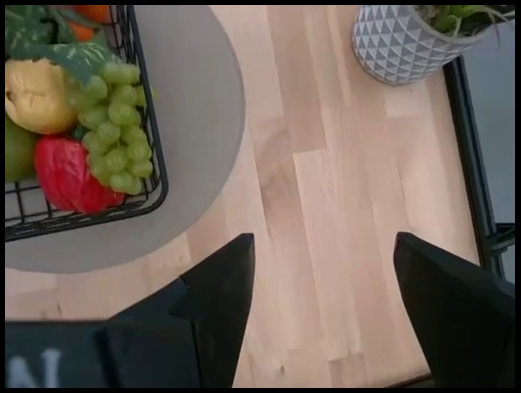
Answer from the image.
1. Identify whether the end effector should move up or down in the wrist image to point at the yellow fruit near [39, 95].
Camera frame says up.
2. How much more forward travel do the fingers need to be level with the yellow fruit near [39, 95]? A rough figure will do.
I'd say 170mm.
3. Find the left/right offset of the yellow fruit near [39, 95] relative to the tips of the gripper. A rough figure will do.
My estimate is 196mm to the left.
